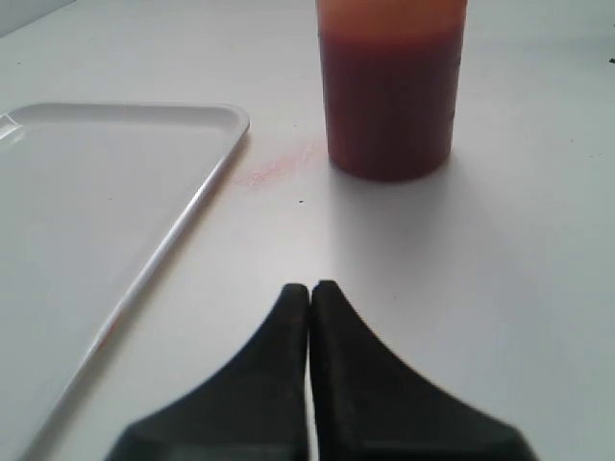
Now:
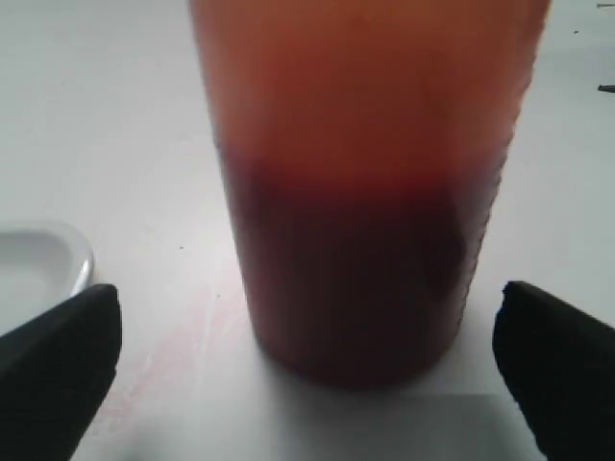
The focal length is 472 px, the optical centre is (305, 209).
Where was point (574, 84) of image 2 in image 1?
[592, 58]
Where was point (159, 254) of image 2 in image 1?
[283, 127]
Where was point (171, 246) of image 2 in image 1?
[290, 124]
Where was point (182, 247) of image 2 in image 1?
[296, 125]
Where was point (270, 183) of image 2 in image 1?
[340, 44]
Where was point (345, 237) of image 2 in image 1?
[370, 70]
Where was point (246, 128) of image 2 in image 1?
[332, 17]
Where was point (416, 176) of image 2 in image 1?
[399, 37]
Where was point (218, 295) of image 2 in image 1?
[313, 145]
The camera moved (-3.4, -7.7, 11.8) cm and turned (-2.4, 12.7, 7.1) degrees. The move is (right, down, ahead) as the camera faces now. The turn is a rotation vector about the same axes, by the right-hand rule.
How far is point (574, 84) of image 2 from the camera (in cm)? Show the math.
Same point in image 1: (592, 58)
Lens distortion: small
Corrected for the turn = (592, 58) rotated by (2.4, -12.7, -7.1) degrees = (448, 26)
Shift in x = 448 - 574 = -126 px
Pixels from centre = 448 - 305 = 143 px
Depth = (focal length * move right - pixels from centre * move ahead) / shift = (472 * (-3.4) - 143 * 11.8) / (-126) = (-1604.8 - 1687.4) / (-126) = -3292.2 / (-126) = 26.1 cm
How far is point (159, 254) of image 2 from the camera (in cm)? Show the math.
Same point in image 1: (283, 127)
Lens distortion: small
Corrected for the turn = (283, 127) rotated by (2.4, -12.7, -7.1) degrees = (163, 113)
Shift in y = 113 - 254 = -141 px
Pixels from centre = 113 - 209 = -96 px
Depth = (focal length * move down - pixels from centre * move ahead) / shift = (472 * (-7.7) - (-96) * 11.8) / (-141) = (-3634.4 - (-1132.8)) / (-141) = -2501.6 / (-141) = 17.7 cm
